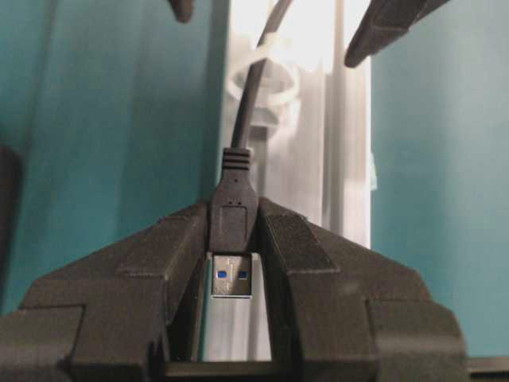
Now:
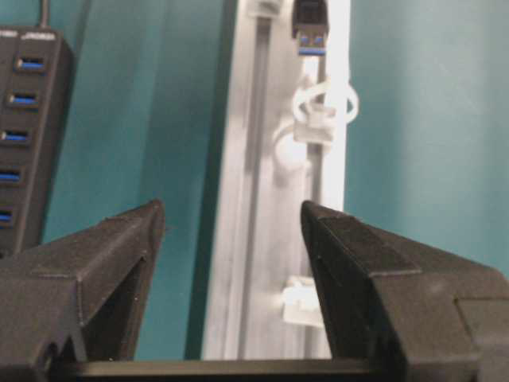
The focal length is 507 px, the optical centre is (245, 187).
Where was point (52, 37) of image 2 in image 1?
out of view
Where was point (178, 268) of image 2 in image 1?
out of view
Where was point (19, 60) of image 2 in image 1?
out of view
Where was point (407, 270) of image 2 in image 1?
on the gripper
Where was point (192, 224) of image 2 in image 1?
out of view
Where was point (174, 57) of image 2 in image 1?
[149, 164]
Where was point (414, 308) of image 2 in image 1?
on the gripper
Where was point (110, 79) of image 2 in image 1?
[66, 196]
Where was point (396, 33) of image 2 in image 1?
[437, 123]
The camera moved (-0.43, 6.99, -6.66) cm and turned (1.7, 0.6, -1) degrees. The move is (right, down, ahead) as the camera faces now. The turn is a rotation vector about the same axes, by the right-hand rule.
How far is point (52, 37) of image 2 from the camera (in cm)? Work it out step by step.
Same point in image 1: out of view, so can't triangulate
Depth by eye ≈ 27.4 cm
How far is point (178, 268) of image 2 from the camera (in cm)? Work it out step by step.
Same point in image 1: out of view, so can't triangulate
Depth by eye ≈ 25.6 cm
